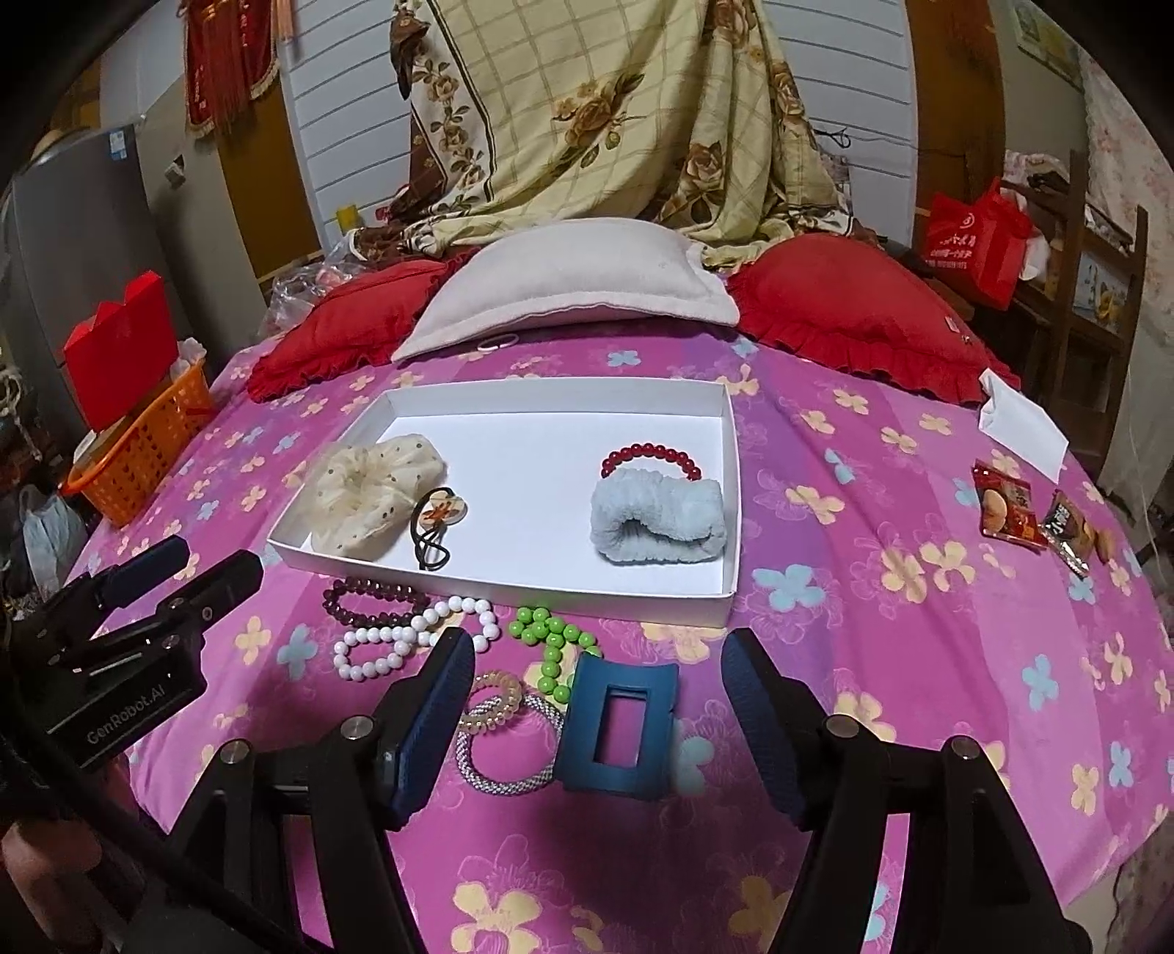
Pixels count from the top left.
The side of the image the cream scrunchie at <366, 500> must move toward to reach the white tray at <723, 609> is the right.
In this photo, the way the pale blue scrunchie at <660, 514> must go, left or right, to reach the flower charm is left.
